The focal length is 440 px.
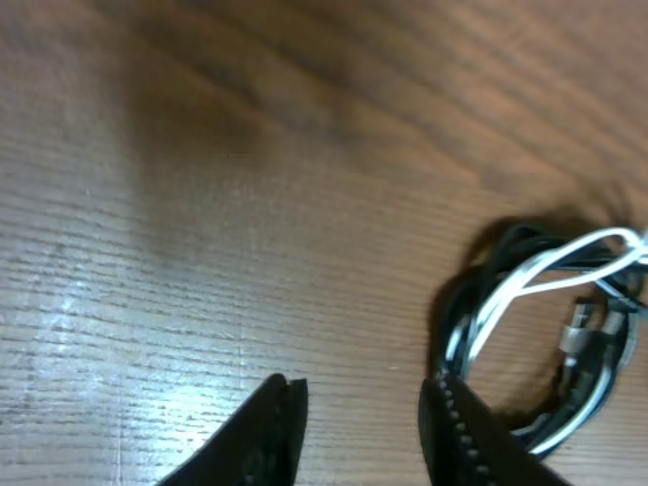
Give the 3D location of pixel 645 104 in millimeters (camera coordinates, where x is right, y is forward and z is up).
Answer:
(153, 194, 66)

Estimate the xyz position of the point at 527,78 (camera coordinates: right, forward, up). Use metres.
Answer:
(0.083, 0.172, 0.067)

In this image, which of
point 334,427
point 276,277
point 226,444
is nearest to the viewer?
point 226,444

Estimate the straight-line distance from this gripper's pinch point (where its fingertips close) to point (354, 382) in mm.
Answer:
92

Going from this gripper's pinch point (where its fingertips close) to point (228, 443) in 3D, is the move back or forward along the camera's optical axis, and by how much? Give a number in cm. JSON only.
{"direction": "back", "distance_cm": 2.9}

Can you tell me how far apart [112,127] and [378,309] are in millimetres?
113

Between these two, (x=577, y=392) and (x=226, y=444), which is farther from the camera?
(x=577, y=392)

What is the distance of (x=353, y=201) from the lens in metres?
0.164

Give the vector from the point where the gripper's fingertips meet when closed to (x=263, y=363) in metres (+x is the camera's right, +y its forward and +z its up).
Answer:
(-0.030, 0.074, -0.012)

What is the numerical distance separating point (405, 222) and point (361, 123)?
0.138 feet

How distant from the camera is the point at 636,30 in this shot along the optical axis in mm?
181

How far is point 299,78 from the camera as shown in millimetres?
148

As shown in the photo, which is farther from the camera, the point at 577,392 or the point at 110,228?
the point at 577,392

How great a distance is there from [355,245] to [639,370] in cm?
20.1

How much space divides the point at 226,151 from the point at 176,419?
0.321ft

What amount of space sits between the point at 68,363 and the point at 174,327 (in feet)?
0.111

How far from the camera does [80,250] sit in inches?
5.59

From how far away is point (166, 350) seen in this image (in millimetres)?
157

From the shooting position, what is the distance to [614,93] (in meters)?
0.187

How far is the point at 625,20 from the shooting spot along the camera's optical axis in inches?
7.04

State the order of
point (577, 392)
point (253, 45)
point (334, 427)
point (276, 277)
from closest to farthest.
point (253, 45)
point (276, 277)
point (334, 427)
point (577, 392)

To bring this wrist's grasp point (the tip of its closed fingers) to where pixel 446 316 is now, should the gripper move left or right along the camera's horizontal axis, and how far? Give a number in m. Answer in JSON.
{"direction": "right", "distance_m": 0.043}

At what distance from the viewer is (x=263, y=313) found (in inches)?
6.46

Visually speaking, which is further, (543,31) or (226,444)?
(543,31)

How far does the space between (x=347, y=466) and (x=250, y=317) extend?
8.6 centimetres

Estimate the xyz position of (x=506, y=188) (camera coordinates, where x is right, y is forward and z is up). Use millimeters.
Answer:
(79, 182, 24)

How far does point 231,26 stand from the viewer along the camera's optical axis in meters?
0.139
